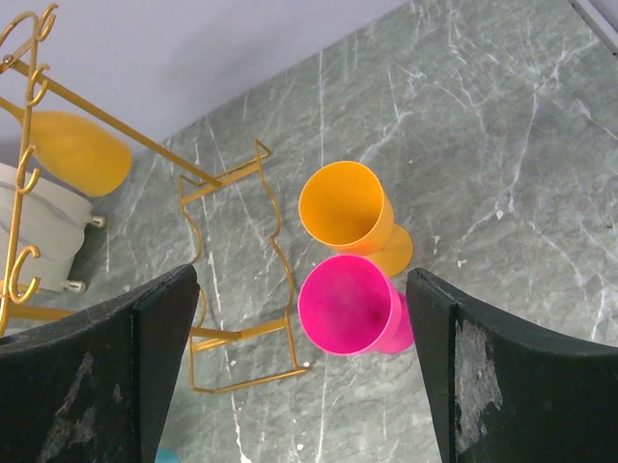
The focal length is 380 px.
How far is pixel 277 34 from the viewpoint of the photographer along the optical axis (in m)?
0.603

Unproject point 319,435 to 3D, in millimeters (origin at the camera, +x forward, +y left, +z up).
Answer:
(450, -3, -247)

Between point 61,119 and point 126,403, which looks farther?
point 61,119

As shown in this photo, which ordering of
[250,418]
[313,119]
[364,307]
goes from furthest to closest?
[313,119], [250,418], [364,307]

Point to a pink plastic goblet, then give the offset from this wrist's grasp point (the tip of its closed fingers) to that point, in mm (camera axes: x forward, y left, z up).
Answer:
[346,307], offset (232, -33, -62)

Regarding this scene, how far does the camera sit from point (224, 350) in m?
0.537

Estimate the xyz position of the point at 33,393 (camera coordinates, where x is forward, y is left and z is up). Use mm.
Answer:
(62, 47, -27)

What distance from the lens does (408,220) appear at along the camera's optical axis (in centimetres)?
49.0

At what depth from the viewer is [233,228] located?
0.601 metres

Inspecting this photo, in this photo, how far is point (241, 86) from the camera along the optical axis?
676 millimetres

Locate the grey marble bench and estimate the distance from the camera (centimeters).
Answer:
(502, 145), 47.2 centimeters

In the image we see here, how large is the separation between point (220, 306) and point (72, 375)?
1.668 ft

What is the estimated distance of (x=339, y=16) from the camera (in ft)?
1.970

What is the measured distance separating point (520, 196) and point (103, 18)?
0.596 m

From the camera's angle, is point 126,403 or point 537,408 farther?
point 126,403

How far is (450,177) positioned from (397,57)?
0.222m

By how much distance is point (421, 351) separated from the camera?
13.0 cm

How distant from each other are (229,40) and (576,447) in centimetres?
65.4

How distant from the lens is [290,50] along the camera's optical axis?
63.6 cm
